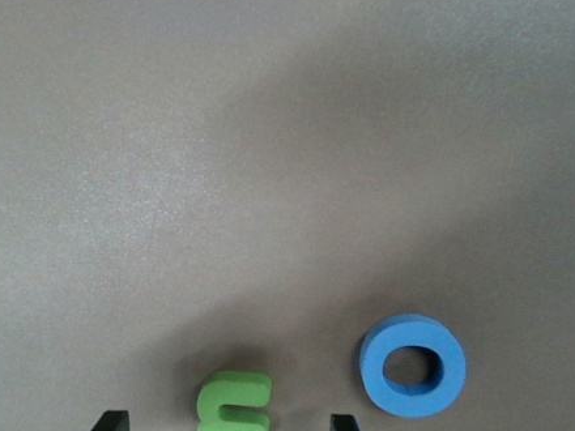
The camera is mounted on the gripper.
**Question:** Less than 23 centimetres between the lens and the surface at 329,357?
**Answer:** Yep.

**Question:** Based on this photo, what's the distance between the surface at 324,140 and the surface at 319,99 (cm)?
**Answer:** 1.2 centimetres.

**Question:** I want to know how far the surface at 324,140 is from the camera. Answer in cm.
**Answer:** 15.8 centimetres.

**Question:** Straight-line distance, the surface at 443,257 to the surface at 69,423 (cm)?
**Answer:** 14.2 centimetres.

**Question:** Tell me how far into the scene the surface at 69,423 sits, measured from the camera. Answer in cm.
**Answer:** 17.3 centimetres.

**Question:** Are the camera and the surface at 101,212 separated by more than 20 centimetres?
**Answer:** Nope.

**Question:** Distance of the surface at 273,126 from the lens (cm)?
**Answer:** 15.8 centimetres.

**Question:** what is distance of the surface at 443,257 to the camera
Answer in cm.
**Answer:** 16.1 centimetres.

